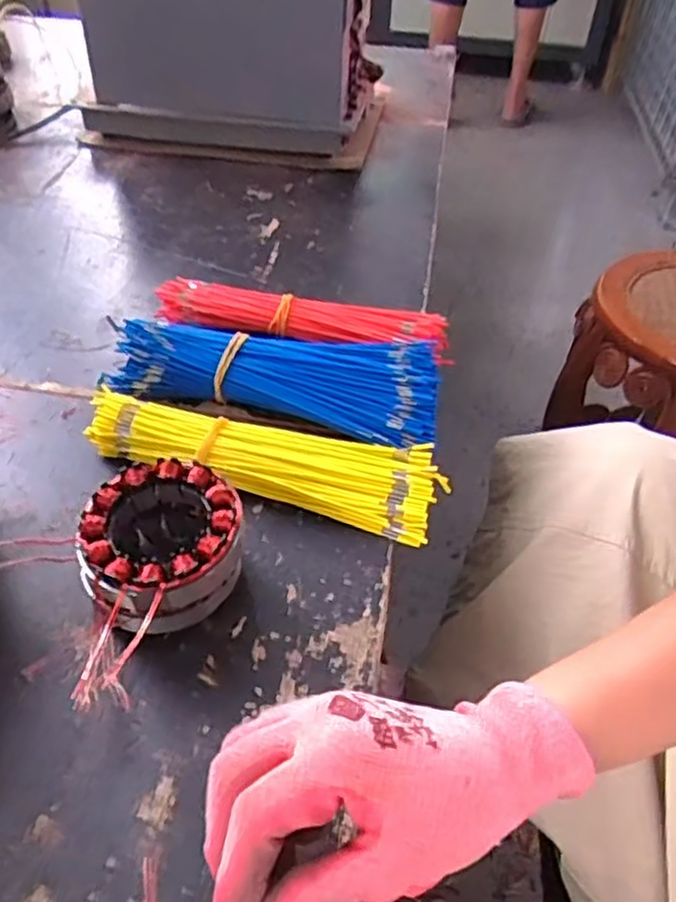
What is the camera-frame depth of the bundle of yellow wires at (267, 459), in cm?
49.4
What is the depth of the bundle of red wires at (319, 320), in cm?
60.1
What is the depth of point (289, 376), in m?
0.522
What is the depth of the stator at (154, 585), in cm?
40.6
